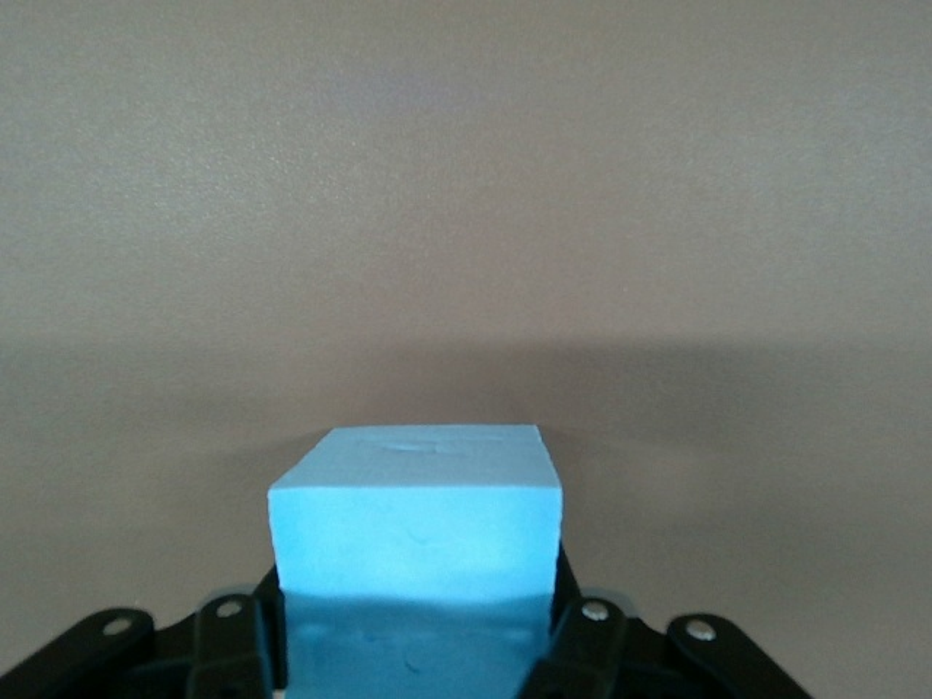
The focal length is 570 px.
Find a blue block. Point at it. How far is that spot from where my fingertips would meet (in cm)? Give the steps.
Where the fingertips would meet: pixel (432, 557), depth ~ 16.4 cm
Blue block: pixel (415, 535), depth ~ 11.4 cm
Forward = object depth - fingertip depth = 11.4 - 16.4 = -5.0 cm
Right of the fingertips ~ 0.0 cm
Down from the fingertips ~ -2.3 cm
Straight-line distance = sqrt(forward**2 + right**2 + down**2) = sqrt((-5.0)**2 + 0.0**2 + (-2.3)**2) = 5.5 cm
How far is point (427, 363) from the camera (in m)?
0.168
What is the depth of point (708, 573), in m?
0.179
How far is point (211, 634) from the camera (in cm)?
10.7
